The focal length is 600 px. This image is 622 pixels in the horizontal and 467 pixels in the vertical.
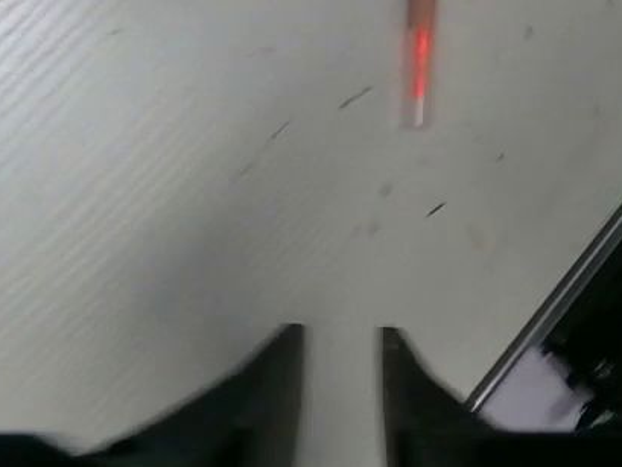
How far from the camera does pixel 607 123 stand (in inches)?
11.42

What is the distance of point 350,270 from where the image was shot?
250 millimetres

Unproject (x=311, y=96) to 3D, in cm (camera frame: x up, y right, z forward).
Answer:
(5.2, 0.0, 23.3)

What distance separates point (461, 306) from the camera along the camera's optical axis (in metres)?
0.274

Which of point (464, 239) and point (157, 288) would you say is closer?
point (157, 288)

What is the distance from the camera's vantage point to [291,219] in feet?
0.780

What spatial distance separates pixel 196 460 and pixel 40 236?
162 millimetres

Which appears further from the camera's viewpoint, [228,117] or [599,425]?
[599,425]

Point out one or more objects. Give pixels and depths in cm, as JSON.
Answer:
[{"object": "stick", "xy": [420, 8], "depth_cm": 23.9}]

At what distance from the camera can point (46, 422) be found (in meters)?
0.215

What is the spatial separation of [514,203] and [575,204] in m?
0.039

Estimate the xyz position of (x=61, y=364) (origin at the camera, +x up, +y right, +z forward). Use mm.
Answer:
(-46, -87, 215)

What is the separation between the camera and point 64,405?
217mm

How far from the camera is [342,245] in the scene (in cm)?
24.7

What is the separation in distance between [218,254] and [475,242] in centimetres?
11.8

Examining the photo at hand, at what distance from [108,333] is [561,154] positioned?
8.56 inches

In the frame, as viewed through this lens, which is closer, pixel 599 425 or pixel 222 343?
pixel 222 343

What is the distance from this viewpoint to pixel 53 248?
0.209 m
